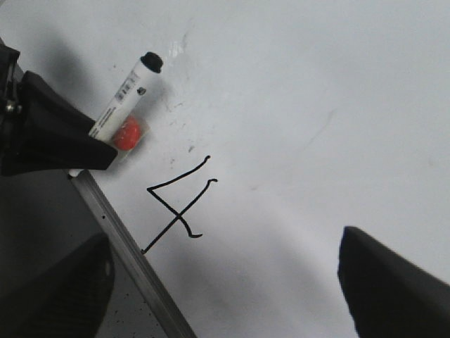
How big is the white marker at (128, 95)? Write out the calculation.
True span ≈ 7.3 cm
Edges: (98, 139), (157, 55)
Span in pixels = √((157 − 98)² + (139 − 55)²) = 103 px
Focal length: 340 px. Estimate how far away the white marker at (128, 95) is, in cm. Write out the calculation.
Distance from the camera = focal length × true span / span in pixels = 340 × 7.3 / 103 = 24.1 cm
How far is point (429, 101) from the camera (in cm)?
20.7
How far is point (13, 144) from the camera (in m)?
0.211
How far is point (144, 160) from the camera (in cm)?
28.6
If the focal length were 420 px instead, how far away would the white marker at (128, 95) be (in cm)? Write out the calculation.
Distance from the camera = focal length × true span / span in pixels = 420 × 7.3 / 103 = 29.8 cm
